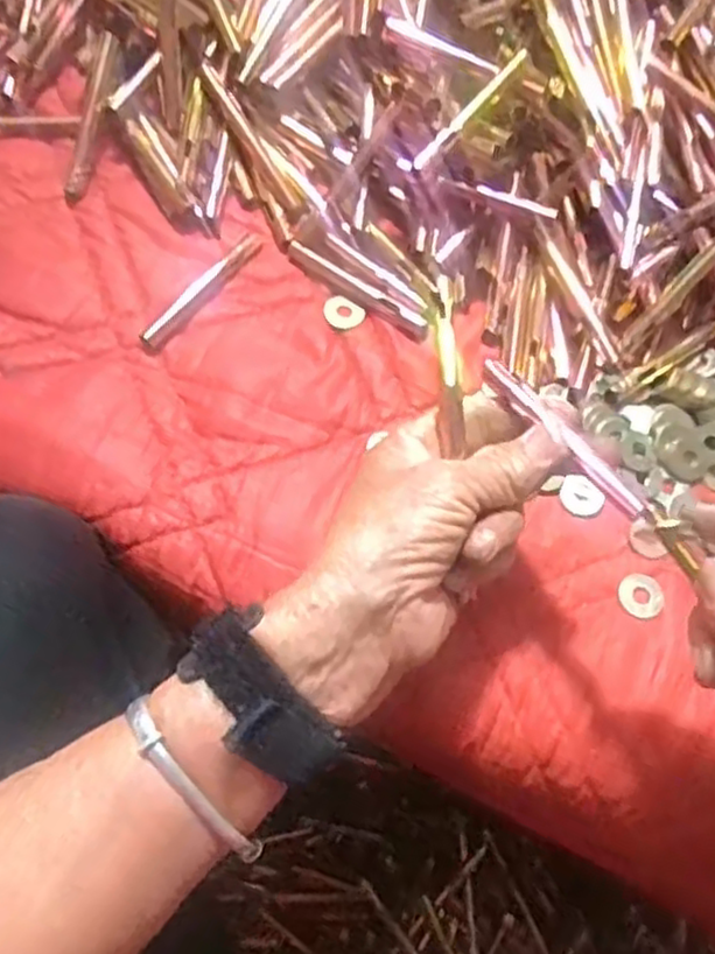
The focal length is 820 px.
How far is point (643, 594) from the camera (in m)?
0.386
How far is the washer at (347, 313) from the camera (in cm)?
44.4
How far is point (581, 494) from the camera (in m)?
0.405
